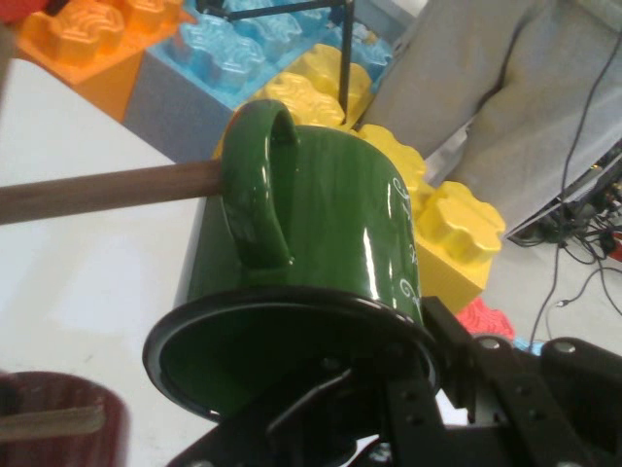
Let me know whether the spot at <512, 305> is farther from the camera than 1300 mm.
Yes

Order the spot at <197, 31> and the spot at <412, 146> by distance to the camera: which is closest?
The spot at <197, 31>

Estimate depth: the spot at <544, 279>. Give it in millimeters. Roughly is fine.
1858 mm

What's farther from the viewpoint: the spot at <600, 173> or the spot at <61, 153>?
The spot at <600, 173>

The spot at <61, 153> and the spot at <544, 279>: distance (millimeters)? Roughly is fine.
1656 mm

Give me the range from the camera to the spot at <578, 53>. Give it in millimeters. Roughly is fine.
799 mm

